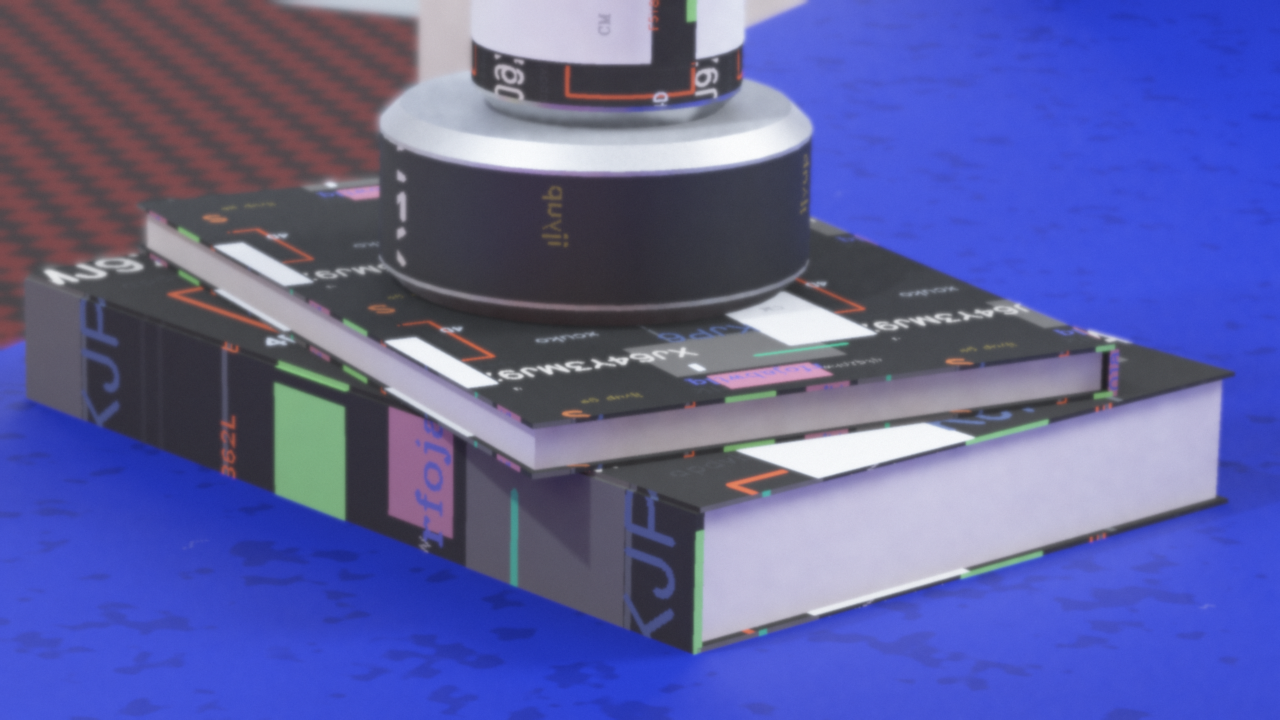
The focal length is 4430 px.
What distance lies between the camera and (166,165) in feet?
16.37

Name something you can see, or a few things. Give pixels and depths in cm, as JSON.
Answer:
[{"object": "book", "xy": [631, 381], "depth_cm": 80.3}]

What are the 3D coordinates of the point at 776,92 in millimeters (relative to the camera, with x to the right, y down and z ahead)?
(27, -53, 879)

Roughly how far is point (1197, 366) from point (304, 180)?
4105mm

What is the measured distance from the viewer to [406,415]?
821 millimetres

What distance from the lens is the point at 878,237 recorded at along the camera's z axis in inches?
41.88

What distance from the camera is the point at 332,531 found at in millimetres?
835

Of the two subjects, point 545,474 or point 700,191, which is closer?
point 545,474

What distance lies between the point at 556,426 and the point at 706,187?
75 mm

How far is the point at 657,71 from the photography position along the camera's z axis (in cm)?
83.9

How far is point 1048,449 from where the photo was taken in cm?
82.6

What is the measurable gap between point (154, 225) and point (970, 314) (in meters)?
0.18

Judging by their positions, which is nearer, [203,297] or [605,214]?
[605,214]

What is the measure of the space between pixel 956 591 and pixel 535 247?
10.3 centimetres

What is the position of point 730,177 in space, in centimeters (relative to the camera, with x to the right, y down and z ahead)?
(1.7, -3.5, 83.7)

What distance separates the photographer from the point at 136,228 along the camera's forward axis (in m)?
4.70

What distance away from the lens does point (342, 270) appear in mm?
877

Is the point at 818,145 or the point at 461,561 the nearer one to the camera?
the point at 461,561
